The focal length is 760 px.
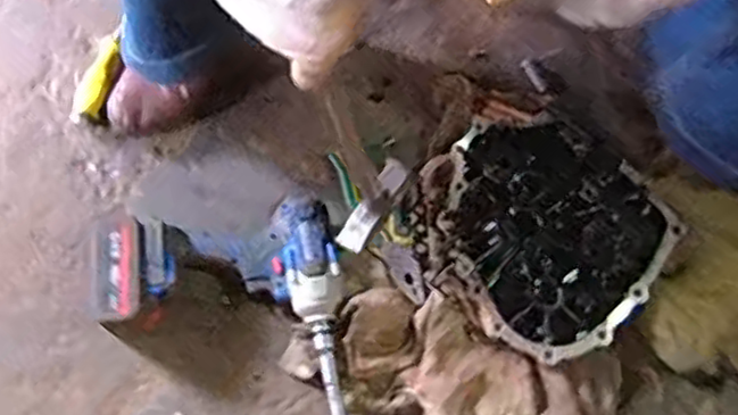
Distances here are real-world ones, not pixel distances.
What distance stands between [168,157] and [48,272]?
0.185 meters

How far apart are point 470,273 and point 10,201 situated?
513mm

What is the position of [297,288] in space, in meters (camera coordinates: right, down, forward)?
(-0.076, 0.082, 0.767)

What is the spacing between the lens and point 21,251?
79.8 cm

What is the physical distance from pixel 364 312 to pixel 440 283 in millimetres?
87

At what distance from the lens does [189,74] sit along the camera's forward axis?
79.3cm

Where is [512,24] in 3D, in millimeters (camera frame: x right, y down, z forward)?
(168, -223, 947)

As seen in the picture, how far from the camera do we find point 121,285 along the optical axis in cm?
72.1

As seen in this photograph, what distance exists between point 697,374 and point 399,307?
308 millimetres

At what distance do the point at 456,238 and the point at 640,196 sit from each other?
0.631ft

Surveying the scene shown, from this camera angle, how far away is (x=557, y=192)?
2.717ft

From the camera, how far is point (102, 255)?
0.732 meters

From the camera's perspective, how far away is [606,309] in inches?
31.17

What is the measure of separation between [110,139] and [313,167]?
23.8 centimetres

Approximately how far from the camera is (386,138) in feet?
2.882

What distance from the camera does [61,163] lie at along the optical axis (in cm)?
83.1

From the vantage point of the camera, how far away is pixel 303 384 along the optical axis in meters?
0.791

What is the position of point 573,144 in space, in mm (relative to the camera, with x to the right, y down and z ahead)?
(213, -68, 848)
